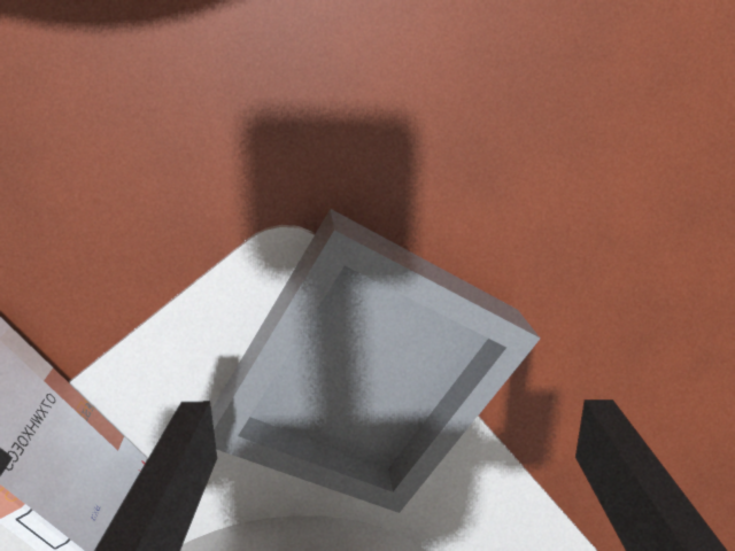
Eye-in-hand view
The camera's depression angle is 64 degrees.
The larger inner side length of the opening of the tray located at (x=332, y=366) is 0.069 metres.
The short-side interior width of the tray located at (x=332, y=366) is 0.061 metres.
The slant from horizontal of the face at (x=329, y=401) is 0 degrees.
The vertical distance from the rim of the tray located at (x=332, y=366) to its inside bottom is 0.011 metres.
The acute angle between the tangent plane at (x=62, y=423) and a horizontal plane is 90 degrees.
